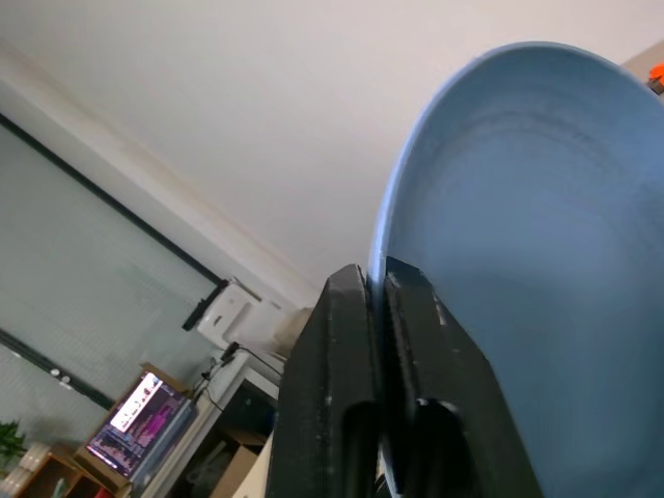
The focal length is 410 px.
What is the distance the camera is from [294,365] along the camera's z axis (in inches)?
2.62

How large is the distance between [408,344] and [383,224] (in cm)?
3.1

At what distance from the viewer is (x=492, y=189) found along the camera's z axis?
138 millimetres

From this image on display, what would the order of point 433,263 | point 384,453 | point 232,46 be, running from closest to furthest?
point 384,453 → point 433,263 → point 232,46

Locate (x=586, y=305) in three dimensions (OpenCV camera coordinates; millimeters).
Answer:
(98, 22, 153)

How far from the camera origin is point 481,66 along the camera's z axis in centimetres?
11.9

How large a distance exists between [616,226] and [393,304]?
14.1 centimetres

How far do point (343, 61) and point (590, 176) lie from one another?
0.712 m

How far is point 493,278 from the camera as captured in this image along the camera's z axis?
13.3cm

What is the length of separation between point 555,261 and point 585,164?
0.140 ft

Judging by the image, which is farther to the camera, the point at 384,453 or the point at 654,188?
the point at 654,188

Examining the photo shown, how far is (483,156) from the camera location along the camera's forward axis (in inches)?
5.33

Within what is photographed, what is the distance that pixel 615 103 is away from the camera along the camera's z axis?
0.152 metres

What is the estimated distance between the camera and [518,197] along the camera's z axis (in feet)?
0.474

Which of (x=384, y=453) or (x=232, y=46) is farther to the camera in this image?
(x=232, y=46)

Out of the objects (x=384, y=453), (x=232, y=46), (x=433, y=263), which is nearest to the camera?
(x=384, y=453)

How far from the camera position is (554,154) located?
152 mm

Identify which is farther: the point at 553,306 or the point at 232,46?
the point at 232,46

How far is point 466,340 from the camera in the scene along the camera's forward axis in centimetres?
6.8

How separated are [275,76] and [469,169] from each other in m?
0.828

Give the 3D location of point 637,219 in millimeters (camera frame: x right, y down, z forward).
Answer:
(129, -12, 167)

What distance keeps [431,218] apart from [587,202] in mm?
82

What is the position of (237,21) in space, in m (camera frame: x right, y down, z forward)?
(-0.181, -0.457, 0.818)
